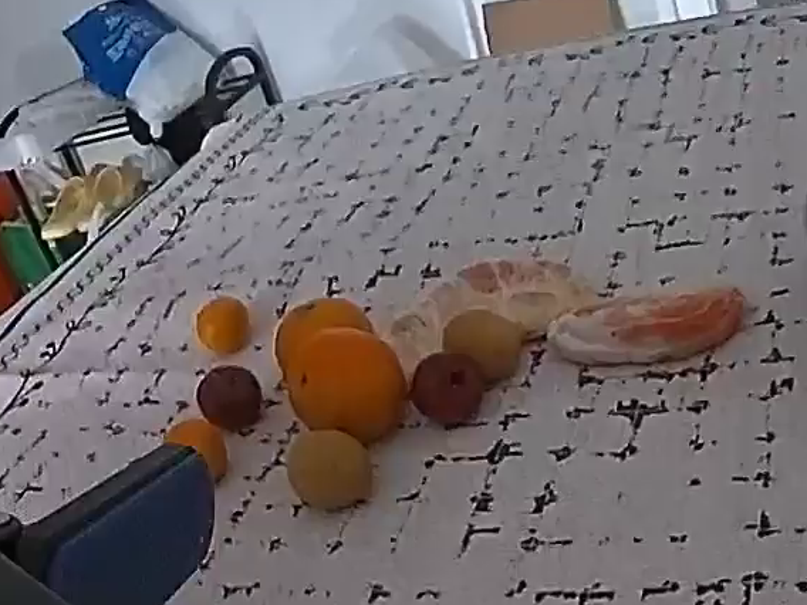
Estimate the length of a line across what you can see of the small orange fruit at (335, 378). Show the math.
Physical size ~ 4.0 cm
Edge pixels: (294, 368), (405, 397)
Size in the image = sqrt((405 - 294)**2 + (397 - 368)**2) = 115 px
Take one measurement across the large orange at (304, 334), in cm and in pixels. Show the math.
Physical size ~ 3.7 cm
Edge pixels: (274, 354), (355, 304)
Size in the image = sqrt((355 - 274)**2 + (354 - 304)**2) = 95 px
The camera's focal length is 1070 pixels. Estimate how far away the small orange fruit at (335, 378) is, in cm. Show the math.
Depth = focal length * physical size / size in the image = 1070 * 4.0 / 115 = 37.2 cm
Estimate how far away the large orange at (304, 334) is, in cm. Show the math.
Depth = focal length * physical size / size in the image = 1070 * 3.7 / 95 = 41.7 cm
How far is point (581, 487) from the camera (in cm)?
31.6
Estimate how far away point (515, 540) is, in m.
0.301
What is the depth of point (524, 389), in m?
0.373
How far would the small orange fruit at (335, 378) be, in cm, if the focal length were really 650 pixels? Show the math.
Depth = focal length * physical size / size in the image = 650 * 4.0 / 115 = 22.6 cm
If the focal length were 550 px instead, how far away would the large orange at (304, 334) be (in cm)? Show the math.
Depth = focal length * physical size / size in the image = 550 * 3.7 / 95 = 21.4 cm
